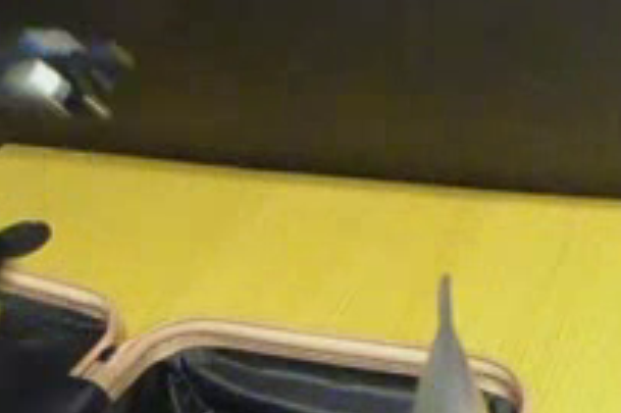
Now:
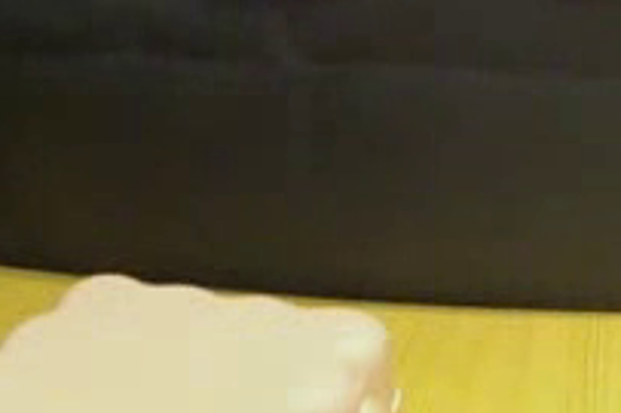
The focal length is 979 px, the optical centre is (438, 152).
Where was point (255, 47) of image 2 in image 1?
out of view
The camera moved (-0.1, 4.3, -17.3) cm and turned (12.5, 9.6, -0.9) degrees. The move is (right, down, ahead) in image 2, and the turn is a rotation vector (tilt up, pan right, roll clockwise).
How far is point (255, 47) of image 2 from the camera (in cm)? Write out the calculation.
Match in image 1: out of view, so can't triangulate
Depth ≈ 72.6 cm
